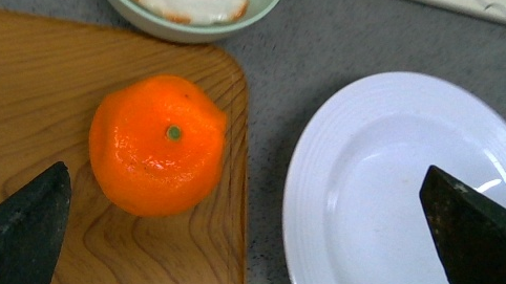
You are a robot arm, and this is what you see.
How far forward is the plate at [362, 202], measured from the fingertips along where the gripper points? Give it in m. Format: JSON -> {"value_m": 0.14}
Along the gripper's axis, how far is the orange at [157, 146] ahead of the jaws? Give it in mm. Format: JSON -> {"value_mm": 81}
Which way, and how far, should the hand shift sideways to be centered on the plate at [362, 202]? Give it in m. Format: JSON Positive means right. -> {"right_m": 0.10}
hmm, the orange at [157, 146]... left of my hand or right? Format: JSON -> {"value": "left"}
